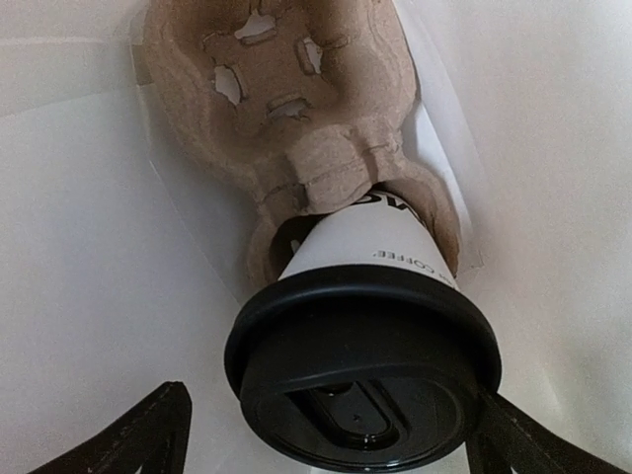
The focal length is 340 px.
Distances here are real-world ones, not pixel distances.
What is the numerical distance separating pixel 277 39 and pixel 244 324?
136mm

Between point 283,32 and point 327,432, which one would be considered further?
point 283,32

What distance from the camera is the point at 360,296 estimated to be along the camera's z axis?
8.1cm

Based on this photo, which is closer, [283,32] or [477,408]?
[477,408]

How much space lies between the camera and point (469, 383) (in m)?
0.076

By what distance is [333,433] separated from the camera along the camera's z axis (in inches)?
3.47

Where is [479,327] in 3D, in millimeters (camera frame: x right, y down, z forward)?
(42, 25, 80)

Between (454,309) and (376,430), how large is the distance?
43 millimetres

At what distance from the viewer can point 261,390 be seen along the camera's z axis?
7.4 centimetres

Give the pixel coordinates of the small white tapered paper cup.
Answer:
[360,237]

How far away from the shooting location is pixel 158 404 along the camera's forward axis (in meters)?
0.079

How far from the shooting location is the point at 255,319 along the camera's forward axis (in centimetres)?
8.4

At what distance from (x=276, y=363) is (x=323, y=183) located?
0.091 meters

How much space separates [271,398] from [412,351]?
0.037 meters

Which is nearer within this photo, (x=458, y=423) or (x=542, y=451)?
(x=542, y=451)

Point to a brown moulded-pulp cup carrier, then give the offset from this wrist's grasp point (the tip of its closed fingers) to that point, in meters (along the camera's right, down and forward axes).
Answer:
(282,95), offset (-0.020, -0.123, 0.062)

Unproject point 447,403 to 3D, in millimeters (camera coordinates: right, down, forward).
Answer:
(34, 45, 77)

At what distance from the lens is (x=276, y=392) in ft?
0.242

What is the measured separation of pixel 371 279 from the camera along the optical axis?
0.079 metres
